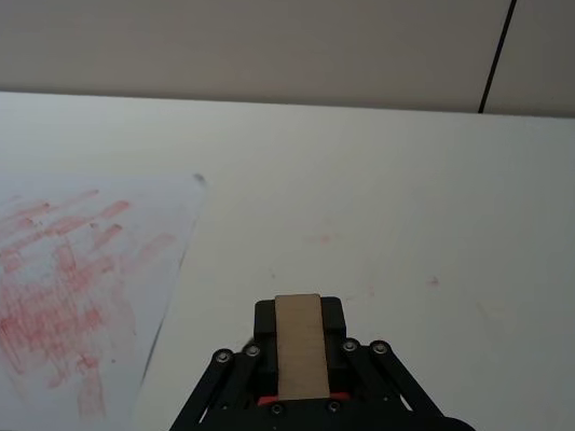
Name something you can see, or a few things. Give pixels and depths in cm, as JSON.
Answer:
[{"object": "stamp", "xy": [300, 358], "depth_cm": 14.7}]

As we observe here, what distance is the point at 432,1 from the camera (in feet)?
1.166

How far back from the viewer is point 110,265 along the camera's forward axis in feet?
0.993

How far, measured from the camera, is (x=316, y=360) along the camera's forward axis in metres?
0.146

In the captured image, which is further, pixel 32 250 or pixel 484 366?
pixel 32 250

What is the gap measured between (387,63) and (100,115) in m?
0.297

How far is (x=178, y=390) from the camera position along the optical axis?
23.8cm

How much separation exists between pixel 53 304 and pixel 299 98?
0.969 ft

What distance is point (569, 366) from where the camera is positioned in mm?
241

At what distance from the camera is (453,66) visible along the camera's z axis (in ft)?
1.290

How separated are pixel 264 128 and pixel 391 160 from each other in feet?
0.410

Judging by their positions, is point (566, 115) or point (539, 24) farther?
point (566, 115)

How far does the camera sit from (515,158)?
37.2 centimetres

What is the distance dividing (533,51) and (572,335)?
0.255 metres

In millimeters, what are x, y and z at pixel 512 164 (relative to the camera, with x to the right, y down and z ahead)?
(197, -45, 368)

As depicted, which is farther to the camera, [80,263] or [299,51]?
[299,51]

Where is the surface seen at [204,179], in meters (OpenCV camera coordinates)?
(-0.071, -0.031, 0.365)

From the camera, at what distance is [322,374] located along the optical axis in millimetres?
143
